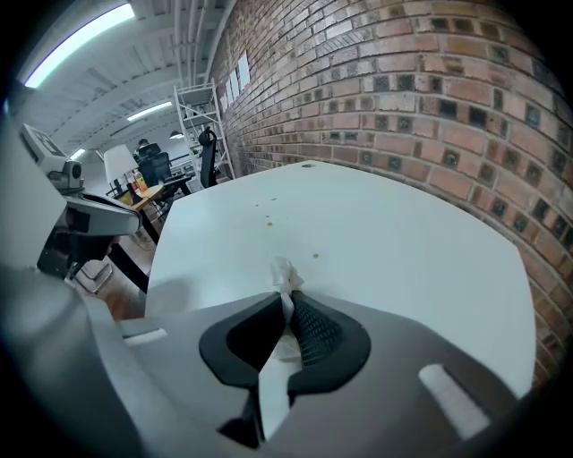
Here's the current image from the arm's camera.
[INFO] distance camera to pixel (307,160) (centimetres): 64.4
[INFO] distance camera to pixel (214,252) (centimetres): 17.3
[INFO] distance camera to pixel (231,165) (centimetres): 212.2
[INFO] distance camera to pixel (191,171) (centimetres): 273.7
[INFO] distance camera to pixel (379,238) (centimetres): 16.4
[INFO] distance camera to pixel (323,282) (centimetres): 12.7
